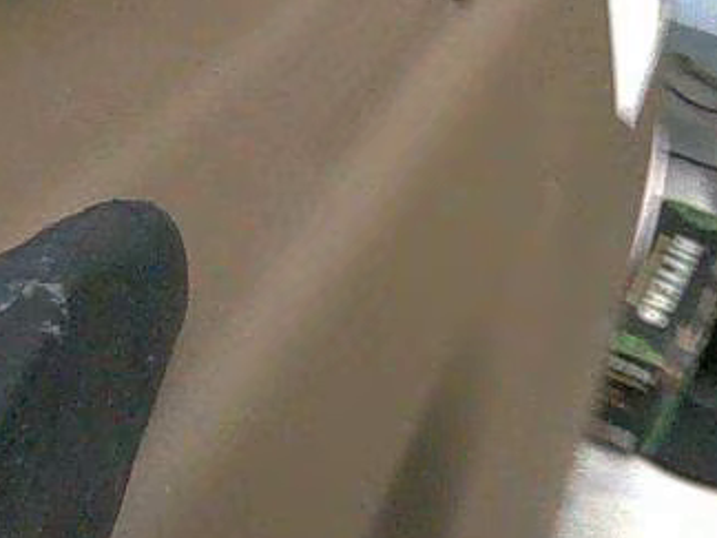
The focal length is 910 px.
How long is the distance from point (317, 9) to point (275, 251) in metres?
0.08

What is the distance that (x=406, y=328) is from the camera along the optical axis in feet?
0.52

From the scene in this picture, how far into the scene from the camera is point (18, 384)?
0.06 metres

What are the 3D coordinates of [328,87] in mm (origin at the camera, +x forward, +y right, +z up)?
(169, -6, 34)

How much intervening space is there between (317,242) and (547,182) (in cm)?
9.9

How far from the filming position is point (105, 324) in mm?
79

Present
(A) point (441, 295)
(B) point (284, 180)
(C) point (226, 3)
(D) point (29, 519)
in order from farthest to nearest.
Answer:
(C) point (226, 3) > (A) point (441, 295) > (B) point (284, 180) > (D) point (29, 519)

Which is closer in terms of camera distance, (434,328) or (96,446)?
(96,446)

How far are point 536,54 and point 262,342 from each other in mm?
107

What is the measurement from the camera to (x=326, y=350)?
13.6 centimetres

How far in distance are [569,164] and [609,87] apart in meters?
0.04

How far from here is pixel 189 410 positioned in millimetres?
113

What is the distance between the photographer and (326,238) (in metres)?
0.14

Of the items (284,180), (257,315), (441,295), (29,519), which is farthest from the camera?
(441,295)

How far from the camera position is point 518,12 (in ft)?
0.60

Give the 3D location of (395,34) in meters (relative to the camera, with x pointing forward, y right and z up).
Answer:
(0.182, 0.007, 0.048)

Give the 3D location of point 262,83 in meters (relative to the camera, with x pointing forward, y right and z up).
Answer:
(0.173, -0.019, 0.036)

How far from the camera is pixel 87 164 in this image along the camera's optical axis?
156 mm

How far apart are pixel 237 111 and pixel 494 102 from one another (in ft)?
0.17

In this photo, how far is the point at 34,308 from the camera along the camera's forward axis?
0.07 meters

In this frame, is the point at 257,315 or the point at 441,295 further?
the point at 441,295

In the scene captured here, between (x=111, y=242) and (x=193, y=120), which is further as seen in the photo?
(x=193, y=120)
